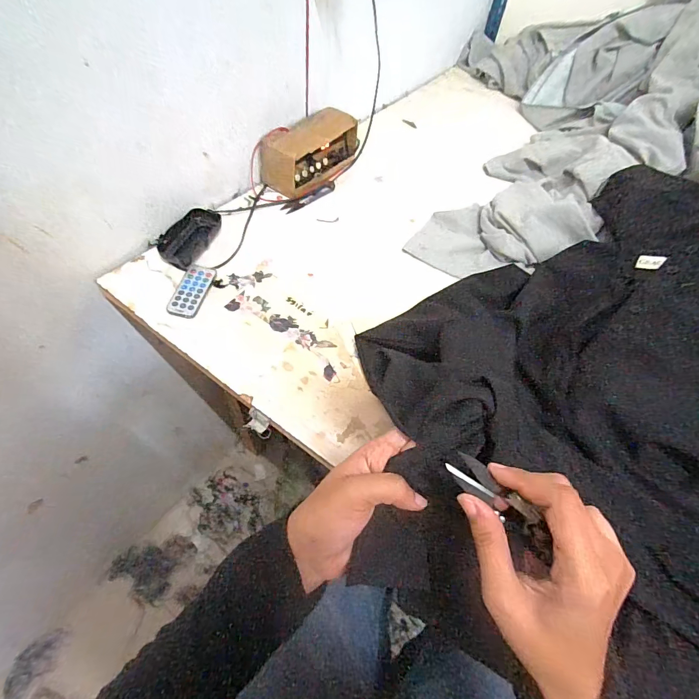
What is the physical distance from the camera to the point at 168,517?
3.444ft

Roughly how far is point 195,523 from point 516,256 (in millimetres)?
1014

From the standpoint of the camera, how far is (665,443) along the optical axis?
1.320ft

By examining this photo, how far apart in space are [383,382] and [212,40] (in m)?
0.475

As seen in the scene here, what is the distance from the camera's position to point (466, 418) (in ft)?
0.892

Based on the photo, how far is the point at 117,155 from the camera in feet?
1.537

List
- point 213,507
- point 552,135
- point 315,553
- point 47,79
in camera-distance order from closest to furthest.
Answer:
point 315,553 < point 47,79 < point 552,135 < point 213,507

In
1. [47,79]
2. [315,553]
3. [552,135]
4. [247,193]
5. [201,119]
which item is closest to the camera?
[315,553]

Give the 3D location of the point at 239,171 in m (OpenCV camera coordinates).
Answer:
(-0.178, -0.287, 0.632)

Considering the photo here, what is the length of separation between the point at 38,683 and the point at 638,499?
1228 mm

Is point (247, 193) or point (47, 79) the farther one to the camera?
point (247, 193)

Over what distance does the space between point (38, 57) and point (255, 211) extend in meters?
0.307

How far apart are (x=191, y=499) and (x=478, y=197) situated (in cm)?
102.3

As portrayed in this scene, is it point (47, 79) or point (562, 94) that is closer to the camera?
point (47, 79)

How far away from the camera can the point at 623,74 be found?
0.820m

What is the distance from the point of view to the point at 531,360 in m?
0.466

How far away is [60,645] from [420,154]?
52.39 inches

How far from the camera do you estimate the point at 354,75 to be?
0.722 meters

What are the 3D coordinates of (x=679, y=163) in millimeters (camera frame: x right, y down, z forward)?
(578, -326, 688)

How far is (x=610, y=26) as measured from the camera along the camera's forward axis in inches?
31.54

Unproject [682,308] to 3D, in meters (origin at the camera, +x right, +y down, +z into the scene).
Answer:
(0.377, -0.047, 0.443)

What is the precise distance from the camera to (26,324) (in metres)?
0.495

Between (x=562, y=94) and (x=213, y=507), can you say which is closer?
(x=562, y=94)
